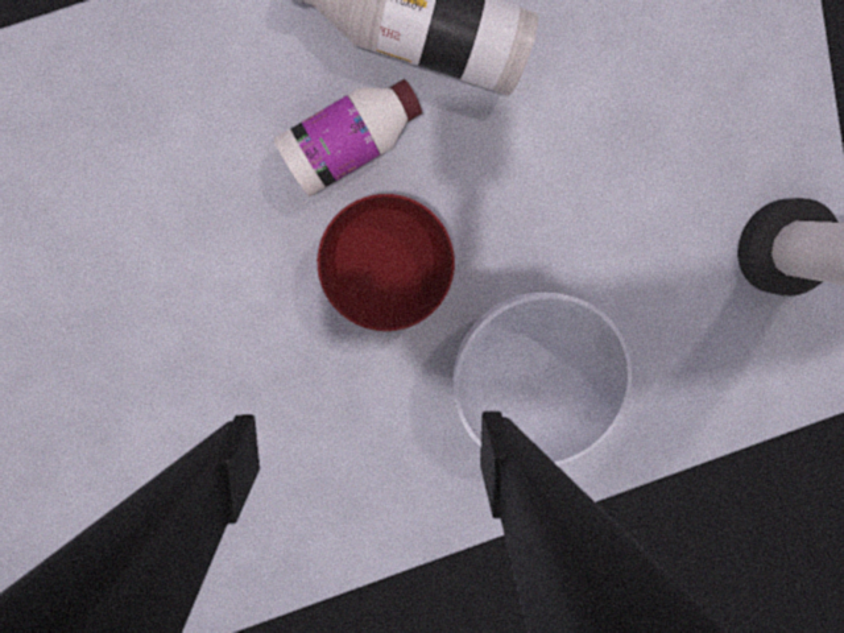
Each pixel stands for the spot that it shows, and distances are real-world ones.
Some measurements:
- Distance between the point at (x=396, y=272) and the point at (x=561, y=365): 177 mm
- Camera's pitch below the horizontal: 77°
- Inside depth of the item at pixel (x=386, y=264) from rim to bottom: 48 mm
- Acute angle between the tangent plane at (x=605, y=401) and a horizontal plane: 76°
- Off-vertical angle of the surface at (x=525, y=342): 90°
